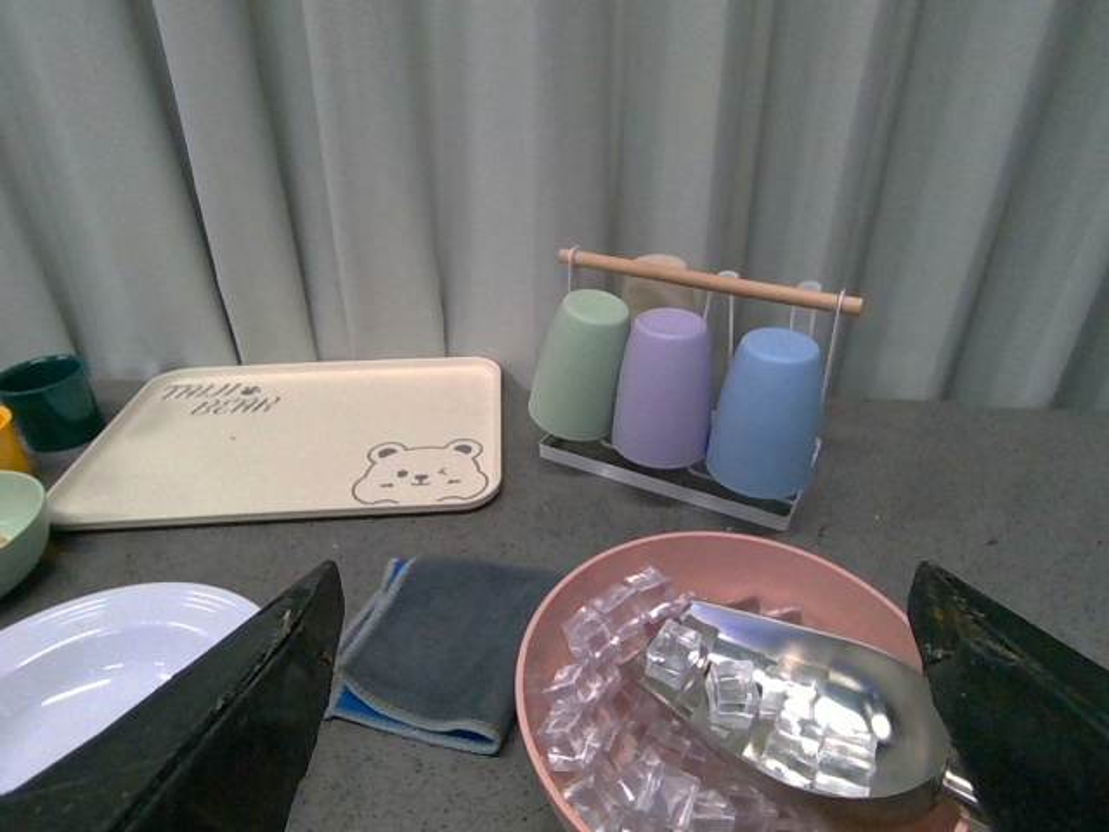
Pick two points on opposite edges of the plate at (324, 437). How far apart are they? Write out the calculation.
Actual size ≈ 38.5 cm
Edge pixels: (84, 452), (500, 431)
Size in pixels = √((500 − 84)² + (452 − 431)²) = 417 px
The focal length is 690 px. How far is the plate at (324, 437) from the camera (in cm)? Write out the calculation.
Depth = focal length × actual size / size in pixels = 690 × 38.5 / 417 = 63.7 cm
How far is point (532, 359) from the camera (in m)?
0.756
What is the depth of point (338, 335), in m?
0.770
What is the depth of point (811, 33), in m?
0.600
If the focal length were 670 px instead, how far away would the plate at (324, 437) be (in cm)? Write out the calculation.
Depth = focal length × actual size / size in pixels = 670 × 38.5 / 417 = 61.9 cm
